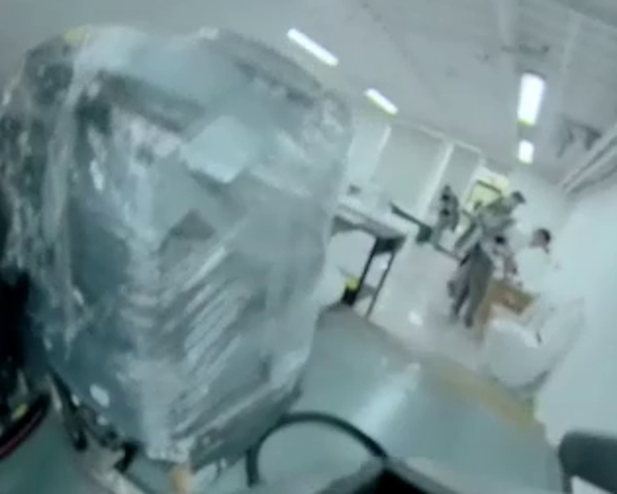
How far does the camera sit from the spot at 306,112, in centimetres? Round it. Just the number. 53
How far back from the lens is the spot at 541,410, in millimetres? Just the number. 1490
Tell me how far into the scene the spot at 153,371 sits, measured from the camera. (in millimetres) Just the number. 475
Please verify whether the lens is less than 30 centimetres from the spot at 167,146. Nope
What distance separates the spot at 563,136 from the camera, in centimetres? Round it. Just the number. 307
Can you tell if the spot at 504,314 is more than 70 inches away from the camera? Yep
